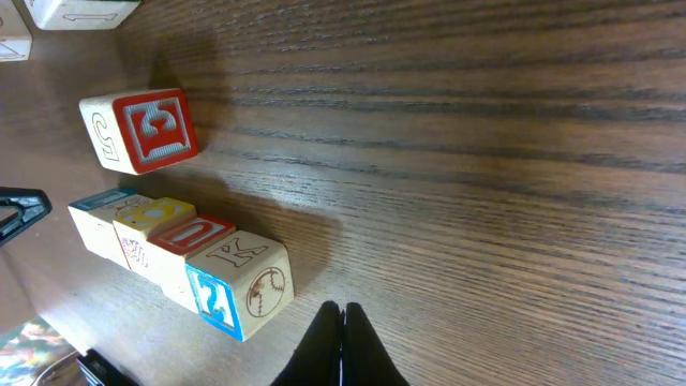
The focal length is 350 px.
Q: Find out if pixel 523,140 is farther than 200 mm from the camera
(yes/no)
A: no
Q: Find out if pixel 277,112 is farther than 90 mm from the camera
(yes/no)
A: yes
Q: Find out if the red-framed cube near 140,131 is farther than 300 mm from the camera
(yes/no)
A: no
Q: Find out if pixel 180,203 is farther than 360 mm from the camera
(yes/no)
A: no
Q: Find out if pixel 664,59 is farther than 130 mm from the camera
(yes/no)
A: no
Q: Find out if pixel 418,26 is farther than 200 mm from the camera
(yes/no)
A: no
